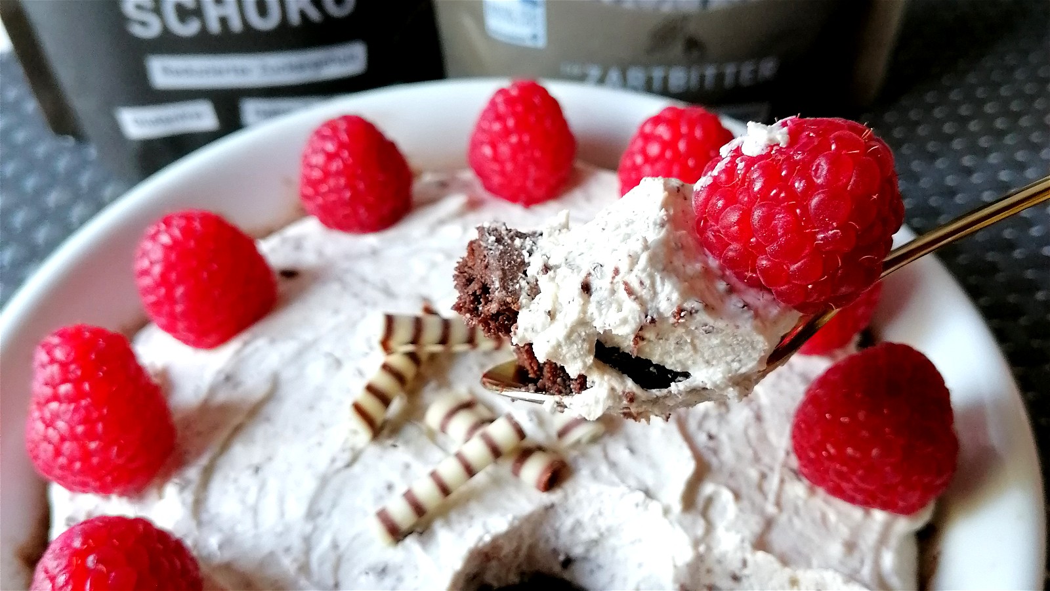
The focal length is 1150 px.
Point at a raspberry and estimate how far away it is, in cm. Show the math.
Location: (802, 211)
Endpoints: (697, 230), (899, 195)
Span in the image = sqrt((899 - 697)^2 + (230 - 195)^2) = 205 px
Actual span: about 2.3 cm
Distance = focal length * actual span / span in the image = 1150 * 2.3 / 205 = 12.9 cm
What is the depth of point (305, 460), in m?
0.173
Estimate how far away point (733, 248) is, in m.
0.132
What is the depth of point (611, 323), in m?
0.135
